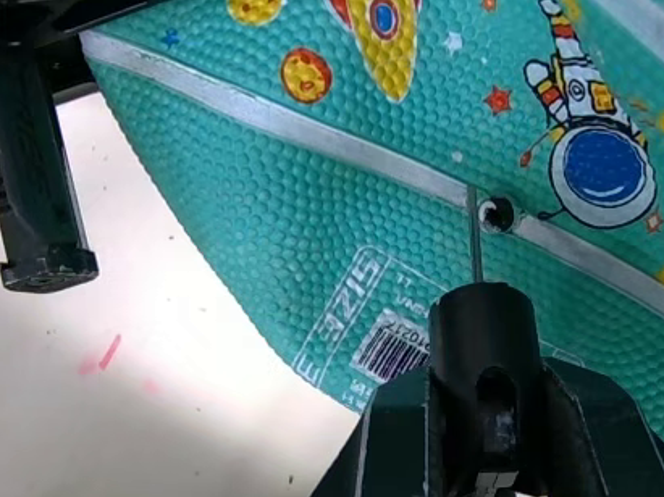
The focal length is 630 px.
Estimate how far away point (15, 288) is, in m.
0.120
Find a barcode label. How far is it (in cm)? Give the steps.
Position in the image: (396, 347)
Edges: (378, 379), (410, 323)
Apparent size = sqrt((410 - 378)^2 + (379 - 323)^2) = 64 px
True size: about 1.4 cm
Distance = focal length * true size / apparent size = 630 * 1.4 / 64 = 13.8 cm
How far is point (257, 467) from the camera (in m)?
0.230
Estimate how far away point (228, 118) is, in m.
0.128
